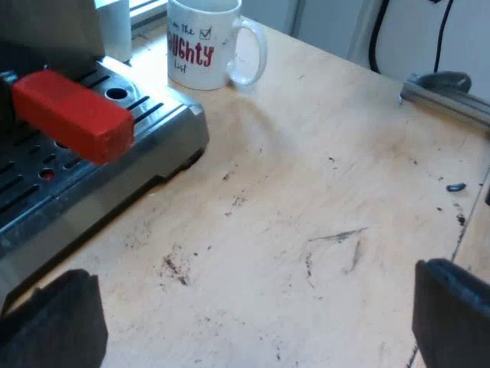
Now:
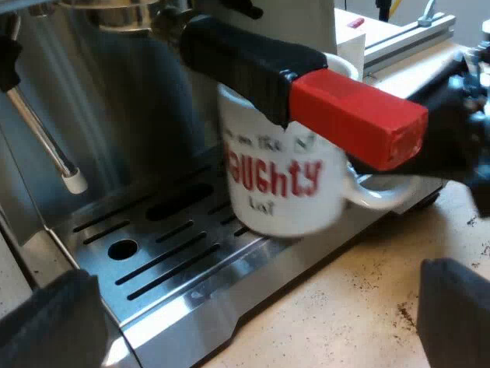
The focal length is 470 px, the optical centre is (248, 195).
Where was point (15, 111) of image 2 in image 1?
out of view
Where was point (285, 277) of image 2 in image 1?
[53, 248]
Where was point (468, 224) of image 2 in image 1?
[224, 179]
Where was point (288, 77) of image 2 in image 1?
[7, 80]
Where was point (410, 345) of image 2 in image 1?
[172, 291]
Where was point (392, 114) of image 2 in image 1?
[101, 118]
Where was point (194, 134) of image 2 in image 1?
out of view
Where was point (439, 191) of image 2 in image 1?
[201, 152]
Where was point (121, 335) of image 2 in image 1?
out of view
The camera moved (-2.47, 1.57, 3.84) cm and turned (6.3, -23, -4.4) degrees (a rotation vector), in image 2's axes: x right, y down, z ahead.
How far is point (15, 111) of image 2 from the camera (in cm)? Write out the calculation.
Match in image 1: out of view, so can't triangulate
Depth ≈ 27.8 cm
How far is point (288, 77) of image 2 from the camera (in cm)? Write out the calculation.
Match in image 1: (7, 80)
Lens distortion: small
Without the rotation = (7, 80) rotated by (-6.3, 23, 4.4) degrees = (223, 134)
Shift in x = 223 - 288 = -65 px
Pixels from centre = 223 - 248 = -25 px
Depth = (focal length · move right - pixels from centre · move ahead) / shift = (470 · (-2.47) - (-25) · 3.84) / (-65) = (-1160.9 - (-96)) / (-65) = -1064.9 / (-65) = 16.4 cm
